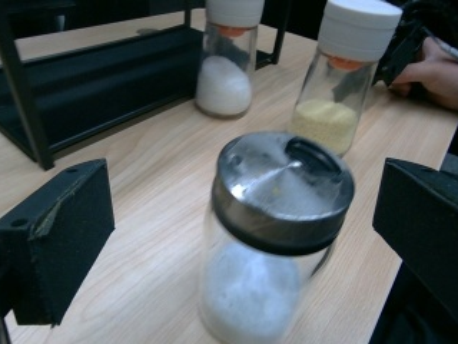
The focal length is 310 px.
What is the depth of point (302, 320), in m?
0.22
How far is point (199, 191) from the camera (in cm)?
30.9
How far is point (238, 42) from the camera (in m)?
0.36
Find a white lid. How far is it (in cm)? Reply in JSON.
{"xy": [358, 25], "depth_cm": 27.9}
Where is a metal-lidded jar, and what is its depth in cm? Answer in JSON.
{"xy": [262, 191], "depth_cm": 13.4}
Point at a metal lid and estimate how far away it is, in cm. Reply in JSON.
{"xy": [275, 208], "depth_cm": 12.7}
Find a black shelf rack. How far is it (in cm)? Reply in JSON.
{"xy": [53, 99], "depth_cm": 37.7}
